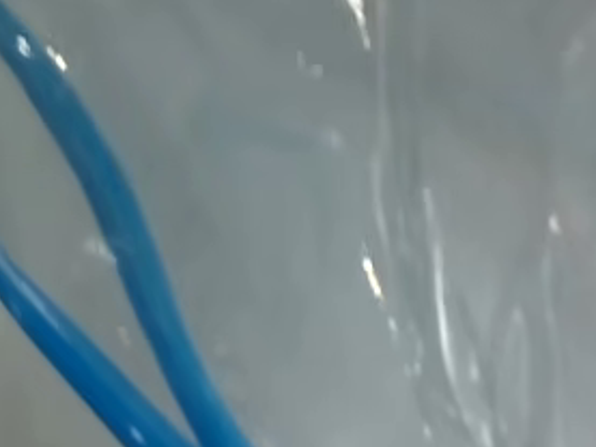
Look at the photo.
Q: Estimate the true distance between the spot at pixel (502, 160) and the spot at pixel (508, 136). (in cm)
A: The real-world distance between the spot at pixel (502, 160) and the spot at pixel (508, 136) is approximately 0.4 cm.
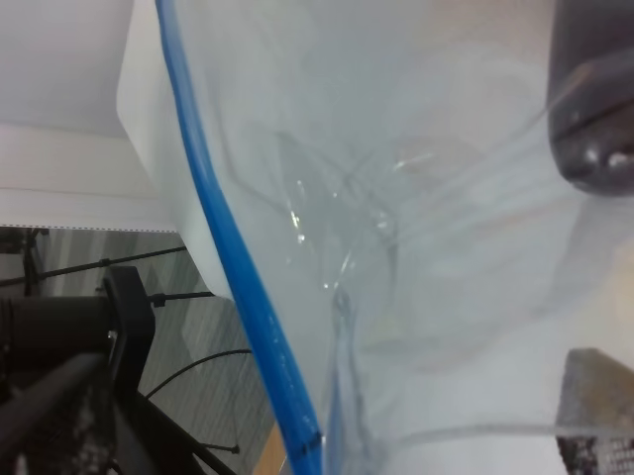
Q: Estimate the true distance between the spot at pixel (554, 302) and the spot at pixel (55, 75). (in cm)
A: The real-world distance between the spot at pixel (554, 302) and the spot at pixel (55, 75) is approximately 91.8 cm.
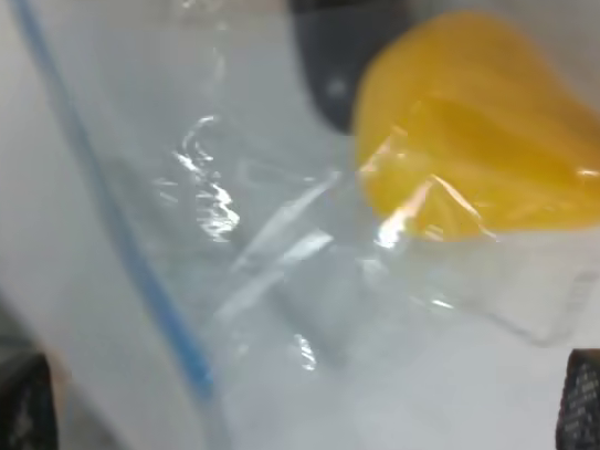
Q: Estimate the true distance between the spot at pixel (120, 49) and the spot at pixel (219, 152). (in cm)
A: The real-world distance between the spot at pixel (120, 49) and the spot at pixel (219, 152) is approximately 9.3 cm.
